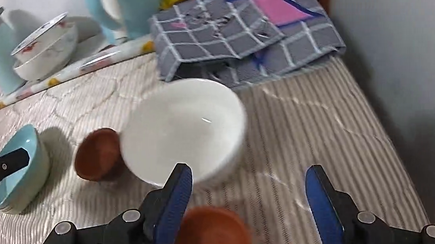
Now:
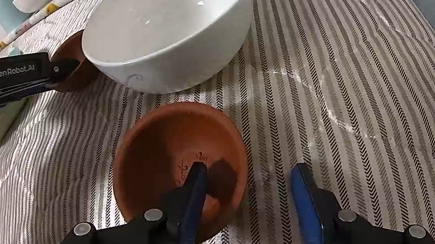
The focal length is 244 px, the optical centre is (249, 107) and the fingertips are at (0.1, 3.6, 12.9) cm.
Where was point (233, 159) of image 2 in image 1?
[240, 239]
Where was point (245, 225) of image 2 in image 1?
out of view
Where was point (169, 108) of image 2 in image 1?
[194, 211]
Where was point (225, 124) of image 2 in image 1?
[233, 217]
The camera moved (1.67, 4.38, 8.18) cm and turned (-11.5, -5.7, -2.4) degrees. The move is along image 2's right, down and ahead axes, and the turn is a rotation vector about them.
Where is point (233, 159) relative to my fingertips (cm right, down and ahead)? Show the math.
Same point in image 1: (240, 239)
Lens distortion: noticeable, but triangulation still works here
Corrected for the turn = (240, 239) rotated by (11.5, 5.7, 2.4) degrees = (260, 181)
Shift in x = 260 − 233 = 27 px
Pixels from centre = 260 − 249 = 11 px
Depth = (focal length × move right − pixels from centre × move ahead) / shift = (244 × 1.67 − 11 × 8.18) / 27 = (407.48 − 89.98) / 27 = 317.5 / 27 = 11.8 cm
Right of the camera = (x − centre x) × depth / focal length = (233 − 249) × 11.8 / 244 = -0.8 cm
Down from the camera = (y − centre y) × depth / focal length = (159 − 107) × 11.8 / 244 = 2.5 cm
Offset = (right, down, depth) − fingertips = (-0.8, 2.5, 11.8) − (0.1, 3.6, 12.9) = (-0.9, -1.1, -1.1) cm
Between the fingers? maybe
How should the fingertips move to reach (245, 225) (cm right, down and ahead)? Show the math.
Same point in image 1: out of view, so can't triangulate
Depth ≈ 11.6 cm
Right of the camera ≈ -0.2 cm
Down from the camera ≈ 6.1 cm
Offset = (right, down, depth) − fingertips = (-0.2, 6.1, 11.6) − (0.1, 3.6, 12.9) = (-0.3, 2.5, -1.3) cm
Between the fingers? no
